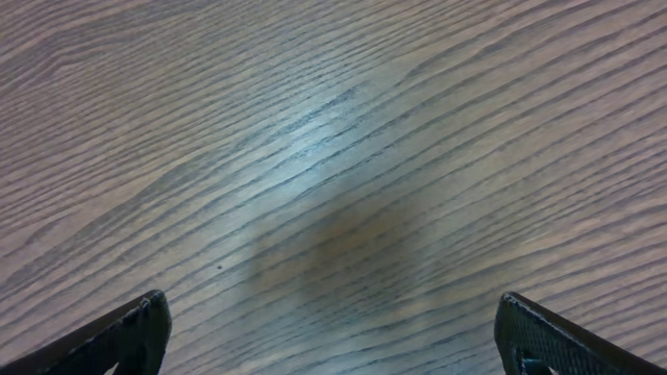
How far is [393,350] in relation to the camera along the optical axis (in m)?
0.188

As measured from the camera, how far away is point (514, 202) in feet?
0.610

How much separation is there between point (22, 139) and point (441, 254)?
0.251 meters

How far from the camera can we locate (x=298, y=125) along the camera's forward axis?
0.625 ft

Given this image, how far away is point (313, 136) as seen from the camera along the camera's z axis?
0.190 m

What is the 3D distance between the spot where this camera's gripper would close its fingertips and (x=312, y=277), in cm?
9.7

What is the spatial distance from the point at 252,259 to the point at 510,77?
0.177 m

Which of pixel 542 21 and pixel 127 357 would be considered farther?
pixel 542 21

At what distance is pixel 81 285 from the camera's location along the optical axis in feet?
0.638

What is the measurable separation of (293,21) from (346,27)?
3.0 centimetres

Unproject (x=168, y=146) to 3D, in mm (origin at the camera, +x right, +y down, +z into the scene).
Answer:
(-93, -23, 193)

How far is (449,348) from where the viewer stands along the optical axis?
0.187m

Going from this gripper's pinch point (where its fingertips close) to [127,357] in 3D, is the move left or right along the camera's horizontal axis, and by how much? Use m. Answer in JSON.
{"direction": "left", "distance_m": 0.047}

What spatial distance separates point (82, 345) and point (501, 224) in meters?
0.188

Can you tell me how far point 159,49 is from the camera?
0.636 feet

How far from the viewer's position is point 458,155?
187 millimetres

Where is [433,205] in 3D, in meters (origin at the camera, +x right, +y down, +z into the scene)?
(0.057, 0.011, 0.188)

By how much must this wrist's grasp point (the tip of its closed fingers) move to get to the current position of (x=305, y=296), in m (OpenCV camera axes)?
(-0.014, 0.027, 0.095)

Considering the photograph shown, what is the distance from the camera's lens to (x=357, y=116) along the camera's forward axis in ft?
0.622

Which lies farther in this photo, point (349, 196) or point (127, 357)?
point (349, 196)

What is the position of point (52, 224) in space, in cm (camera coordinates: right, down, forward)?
(-16.2, 2.2, 19.5)

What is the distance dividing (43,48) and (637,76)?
338 mm

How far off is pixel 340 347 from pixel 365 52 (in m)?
0.166

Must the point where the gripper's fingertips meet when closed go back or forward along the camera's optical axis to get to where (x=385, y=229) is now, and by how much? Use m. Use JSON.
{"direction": "forward", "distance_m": 0.094}

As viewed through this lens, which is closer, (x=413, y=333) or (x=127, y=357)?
(x=127, y=357)
